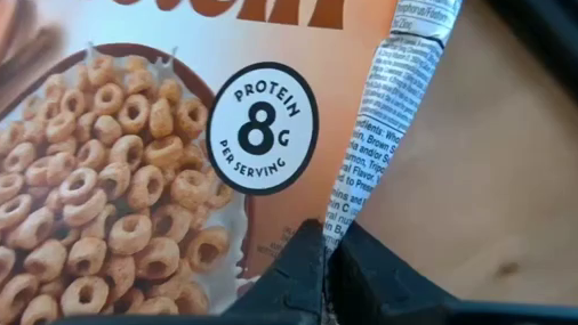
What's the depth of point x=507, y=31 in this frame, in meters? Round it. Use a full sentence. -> The z-distance from the camera to point x=507, y=31 is 0.15 meters.
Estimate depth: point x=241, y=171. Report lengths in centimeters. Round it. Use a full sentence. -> Measured from the camera, point x=241, y=171 is 11 centimeters away.
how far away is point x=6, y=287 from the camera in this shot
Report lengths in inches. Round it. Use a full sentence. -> In camera coordinates, point x=6, y=287 has a depth of 5 inches.
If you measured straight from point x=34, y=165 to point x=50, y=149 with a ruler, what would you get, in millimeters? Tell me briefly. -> Straight-line distance, point x=34, y=165 to point x=50, y=149: 9 millimeters.
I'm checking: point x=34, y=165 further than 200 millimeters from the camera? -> no
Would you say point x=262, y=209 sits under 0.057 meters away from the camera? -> no
